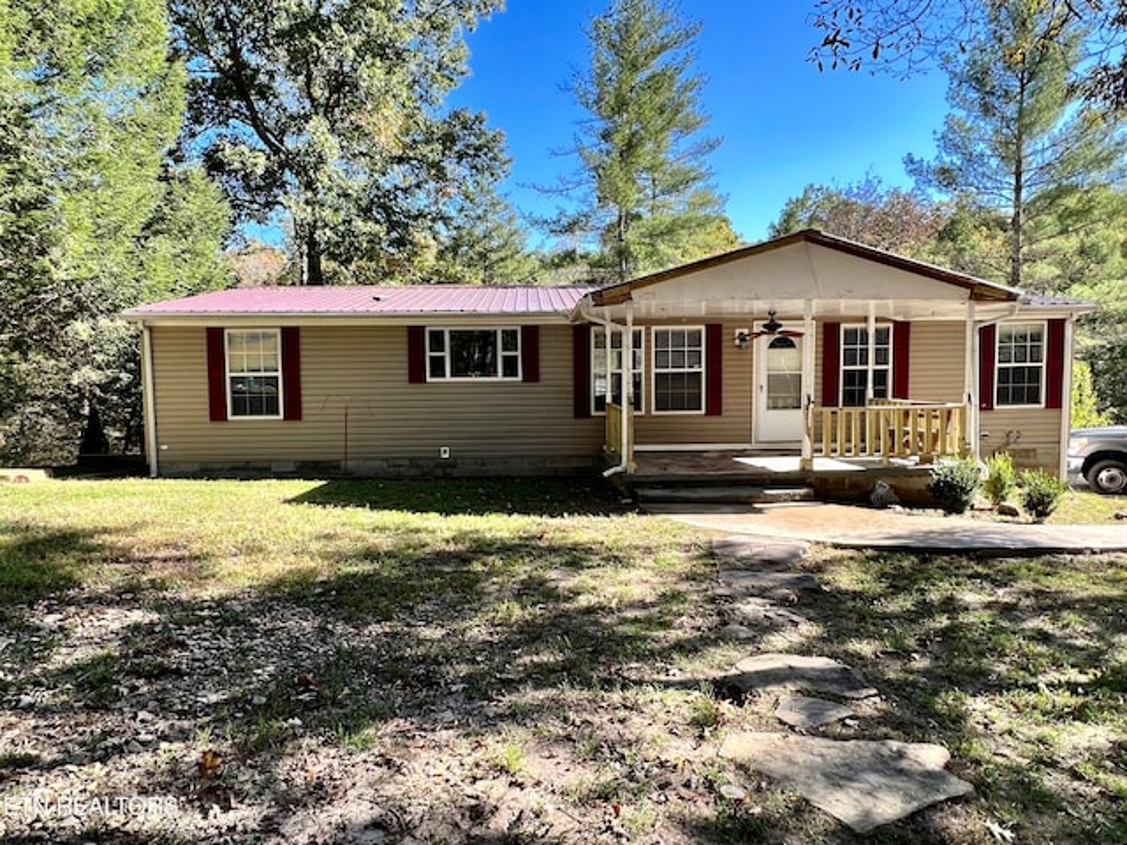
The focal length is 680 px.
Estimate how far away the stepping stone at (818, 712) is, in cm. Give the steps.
Opposite edges: (778, 703), (851, 715)
Real size ~ 33.3 cm
Apparent size = sqrt((851 - 778)**2 + (715 - 703)**2) = 74 px
Distance = focal length * real size / apparent size = 680 * 33.3 / 74 = 306.0 cm
